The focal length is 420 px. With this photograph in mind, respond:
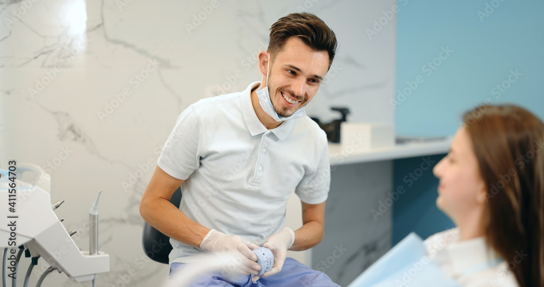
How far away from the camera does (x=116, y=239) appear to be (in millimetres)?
1758

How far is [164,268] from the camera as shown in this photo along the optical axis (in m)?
1.87

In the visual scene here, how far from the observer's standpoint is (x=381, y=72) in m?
2.57

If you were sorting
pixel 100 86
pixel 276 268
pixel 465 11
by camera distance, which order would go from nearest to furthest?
pixel 276 268 → pixel 100 86 → pixel 465 11

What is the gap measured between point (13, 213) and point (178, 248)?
45 centimetres

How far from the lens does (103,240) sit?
1736 millimetres

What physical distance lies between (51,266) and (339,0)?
6.21 feet

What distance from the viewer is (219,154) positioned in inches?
47.8

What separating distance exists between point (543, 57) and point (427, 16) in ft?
2.13

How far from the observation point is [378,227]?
268 cm

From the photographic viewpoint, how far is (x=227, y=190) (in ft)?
4.04

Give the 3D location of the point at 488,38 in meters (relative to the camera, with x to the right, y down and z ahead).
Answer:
(1.16, -0.56, 2.27)

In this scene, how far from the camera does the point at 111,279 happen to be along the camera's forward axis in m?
1.77

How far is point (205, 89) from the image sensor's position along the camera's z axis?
1.89 m

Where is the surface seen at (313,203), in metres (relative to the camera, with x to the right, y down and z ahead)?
(0.14, 0.20, 1.39)

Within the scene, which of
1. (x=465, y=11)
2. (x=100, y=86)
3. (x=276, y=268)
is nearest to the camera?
(x=276, y=268)

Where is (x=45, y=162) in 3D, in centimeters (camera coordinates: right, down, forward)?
(-85, 7, 159)

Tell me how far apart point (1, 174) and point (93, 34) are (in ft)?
2.29

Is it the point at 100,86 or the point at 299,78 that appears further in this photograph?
the point at 100,86

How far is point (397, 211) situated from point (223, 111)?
5.98 ft

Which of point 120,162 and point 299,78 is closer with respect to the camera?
point 299,78

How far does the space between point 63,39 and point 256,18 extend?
0.85 meters

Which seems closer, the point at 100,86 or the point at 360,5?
the point at 100,86
